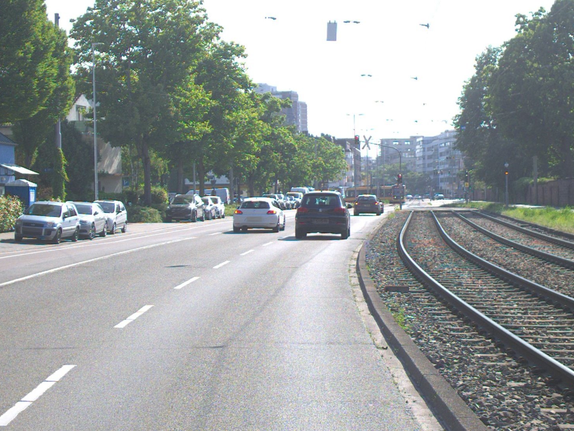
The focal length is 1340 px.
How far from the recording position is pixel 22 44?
5415 centimetres

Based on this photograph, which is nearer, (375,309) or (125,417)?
(125,417)

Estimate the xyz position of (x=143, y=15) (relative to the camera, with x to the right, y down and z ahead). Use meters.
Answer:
(-8.58, -11.88, 79.70)

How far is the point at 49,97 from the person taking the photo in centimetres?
5627

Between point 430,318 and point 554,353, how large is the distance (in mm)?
3105

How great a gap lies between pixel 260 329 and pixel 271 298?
14.1ft

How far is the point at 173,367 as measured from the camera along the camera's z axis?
11.6 metres

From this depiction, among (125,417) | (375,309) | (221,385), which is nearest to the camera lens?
(125,417)

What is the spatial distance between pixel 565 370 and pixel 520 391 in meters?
0.51

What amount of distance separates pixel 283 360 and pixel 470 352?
187 cm

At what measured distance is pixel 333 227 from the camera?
45.0 m

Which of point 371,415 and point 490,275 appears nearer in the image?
point 371,415

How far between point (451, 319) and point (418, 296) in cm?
329

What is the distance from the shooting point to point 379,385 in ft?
35.4

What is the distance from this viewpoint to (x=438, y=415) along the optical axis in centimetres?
931

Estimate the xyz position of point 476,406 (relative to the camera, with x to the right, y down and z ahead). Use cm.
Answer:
(133, 133, 945)

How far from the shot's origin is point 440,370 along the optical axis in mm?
10869

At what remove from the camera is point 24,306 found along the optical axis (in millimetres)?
17519

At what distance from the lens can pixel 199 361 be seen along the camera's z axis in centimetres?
1191

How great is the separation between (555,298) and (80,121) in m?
61.8

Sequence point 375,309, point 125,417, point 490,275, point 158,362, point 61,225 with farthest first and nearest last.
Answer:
1. point 61,225
2. point 490,275
3. point 375,309
4. point 158,362
5. point 125,417

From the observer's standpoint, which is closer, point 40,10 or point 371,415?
point 371,415

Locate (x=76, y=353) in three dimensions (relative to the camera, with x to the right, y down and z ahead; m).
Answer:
(-1.96, 1.27, 12.41)
